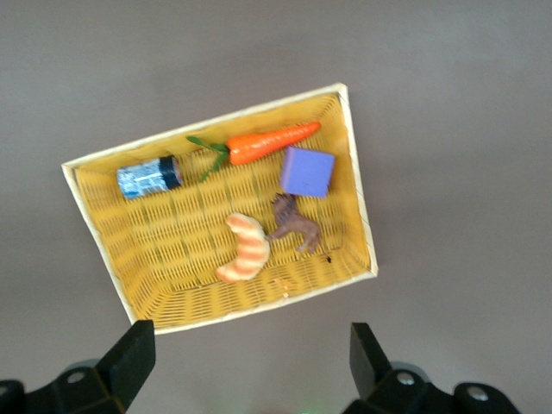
Q: how far to the yellow basket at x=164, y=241 from the fingertips
Use inches. Digits only.
A: 15.6
